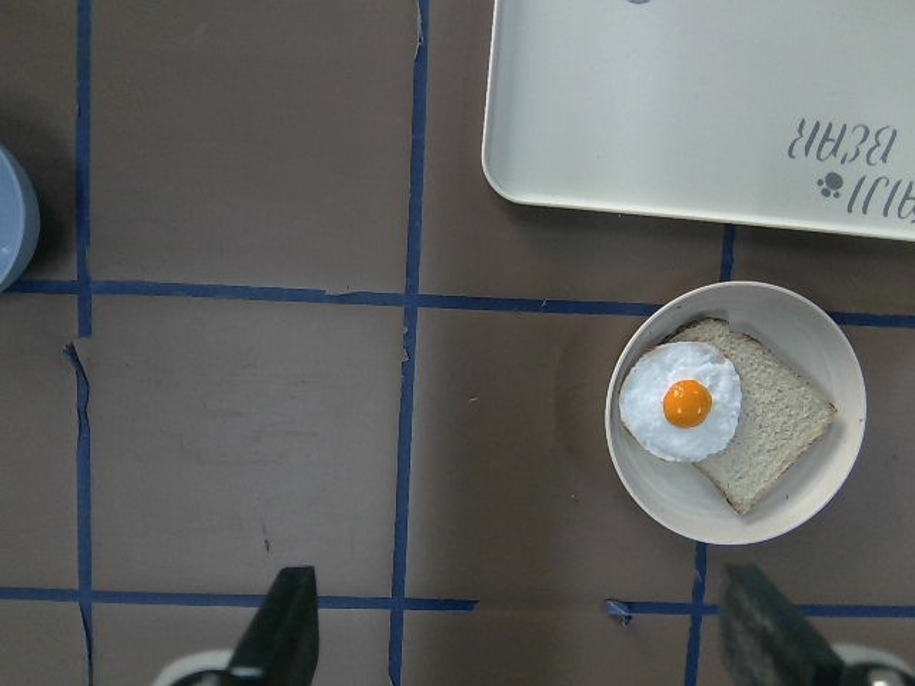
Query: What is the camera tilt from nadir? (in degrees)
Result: 6
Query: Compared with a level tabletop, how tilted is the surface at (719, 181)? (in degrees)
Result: 0
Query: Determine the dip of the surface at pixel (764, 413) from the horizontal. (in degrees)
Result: 3
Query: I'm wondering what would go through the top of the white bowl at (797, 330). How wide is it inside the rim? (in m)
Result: 0.190
